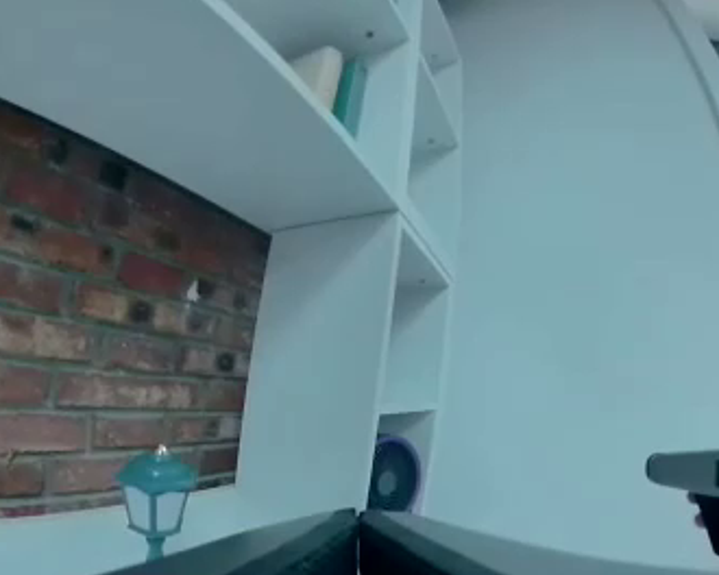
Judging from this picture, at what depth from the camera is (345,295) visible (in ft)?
1.436

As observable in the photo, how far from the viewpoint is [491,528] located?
54.3cm

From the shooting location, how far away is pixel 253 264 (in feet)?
2.088

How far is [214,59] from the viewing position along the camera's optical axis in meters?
0.229

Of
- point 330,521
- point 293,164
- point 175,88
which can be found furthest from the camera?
point 293,164

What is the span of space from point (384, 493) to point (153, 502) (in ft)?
1.120

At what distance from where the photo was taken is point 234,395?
0.575m

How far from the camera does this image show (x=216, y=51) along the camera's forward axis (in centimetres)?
22.0

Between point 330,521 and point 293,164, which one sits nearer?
point 330,521

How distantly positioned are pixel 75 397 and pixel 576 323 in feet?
2.903

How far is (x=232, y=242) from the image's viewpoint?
0.591 m

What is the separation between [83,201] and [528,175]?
0.890 metres

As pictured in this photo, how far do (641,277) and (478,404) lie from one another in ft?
1.532

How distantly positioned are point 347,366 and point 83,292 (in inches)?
14.43

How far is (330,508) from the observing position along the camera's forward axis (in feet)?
1.175

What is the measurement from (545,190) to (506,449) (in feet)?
1.992

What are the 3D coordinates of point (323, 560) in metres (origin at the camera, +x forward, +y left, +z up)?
(0.071, 0.010, -0.074)

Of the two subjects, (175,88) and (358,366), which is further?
(358,366)

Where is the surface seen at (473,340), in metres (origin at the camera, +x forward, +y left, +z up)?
(0.664, -0.241, -0.108)

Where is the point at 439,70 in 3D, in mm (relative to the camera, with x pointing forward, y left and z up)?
(850, -218, 610)

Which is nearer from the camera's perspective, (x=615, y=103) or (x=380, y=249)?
(x=380, y=249)

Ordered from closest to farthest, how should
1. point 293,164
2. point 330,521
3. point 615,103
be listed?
point 330,521
point 293,164
point 615,103

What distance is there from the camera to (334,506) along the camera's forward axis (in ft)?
1.170
